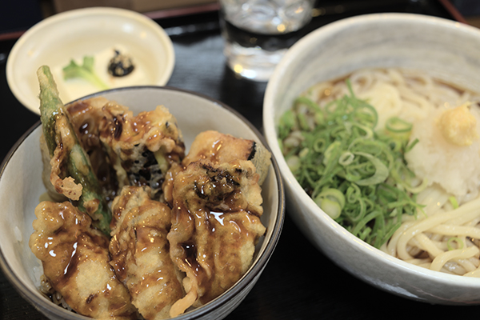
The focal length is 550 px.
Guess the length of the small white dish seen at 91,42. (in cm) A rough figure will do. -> 10cm
